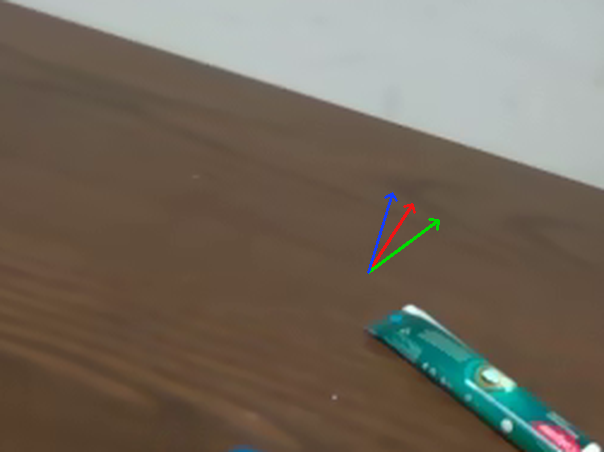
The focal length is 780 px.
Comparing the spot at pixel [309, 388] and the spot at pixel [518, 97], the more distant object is the spot at pixel [518, 97].
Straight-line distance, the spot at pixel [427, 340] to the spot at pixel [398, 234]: 4.6 inches.
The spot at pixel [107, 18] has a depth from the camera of 25.3 inches.
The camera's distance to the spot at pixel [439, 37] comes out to 22.7 inches.
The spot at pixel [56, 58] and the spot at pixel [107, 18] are 2.8 inches apart.
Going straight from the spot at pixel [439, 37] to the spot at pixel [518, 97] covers 2.9 inches.
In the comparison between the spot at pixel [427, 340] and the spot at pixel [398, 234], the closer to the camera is the spot at pixel [427, 340].
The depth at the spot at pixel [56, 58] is 23.2 inches.
